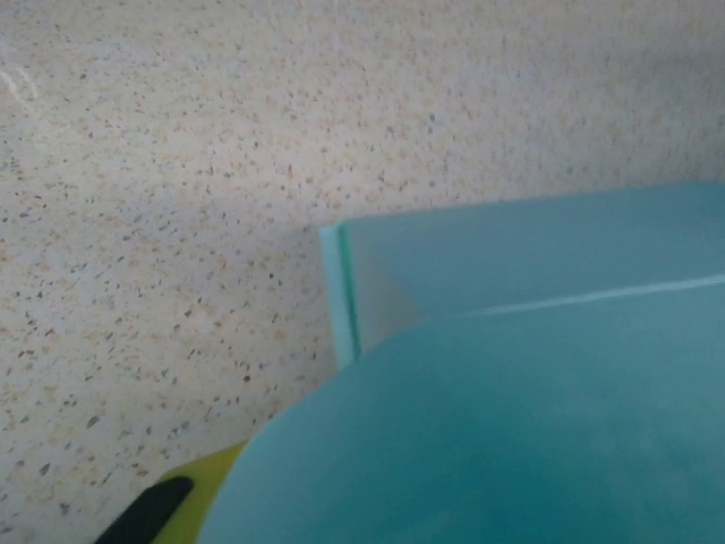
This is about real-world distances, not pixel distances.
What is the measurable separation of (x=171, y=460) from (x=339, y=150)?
0.163m

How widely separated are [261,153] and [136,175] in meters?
0.063

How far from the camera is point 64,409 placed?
155 millimetres

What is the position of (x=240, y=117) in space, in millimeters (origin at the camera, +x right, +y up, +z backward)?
(-68, 87, -247)

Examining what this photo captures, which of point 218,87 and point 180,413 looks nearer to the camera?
point 180,413

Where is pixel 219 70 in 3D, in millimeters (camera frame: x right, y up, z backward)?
(-89, 124, -271)

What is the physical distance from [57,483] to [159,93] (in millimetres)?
210

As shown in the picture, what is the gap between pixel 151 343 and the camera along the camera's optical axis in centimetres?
17.0

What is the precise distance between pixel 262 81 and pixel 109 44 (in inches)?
4.37

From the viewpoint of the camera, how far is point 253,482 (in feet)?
0.235

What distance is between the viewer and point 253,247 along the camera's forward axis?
0.197 m

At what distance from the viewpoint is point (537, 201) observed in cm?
21.6

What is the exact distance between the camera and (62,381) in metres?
0.161

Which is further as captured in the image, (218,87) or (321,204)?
(218,87)

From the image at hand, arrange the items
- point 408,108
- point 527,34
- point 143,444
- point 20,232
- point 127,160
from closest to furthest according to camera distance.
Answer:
point 143,444 → point 20,232 → point 127,160 → point 408,108 → point 527,34

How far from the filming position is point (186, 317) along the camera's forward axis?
0.580 ft

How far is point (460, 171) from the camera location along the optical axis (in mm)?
227

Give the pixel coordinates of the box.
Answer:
[510, 431]
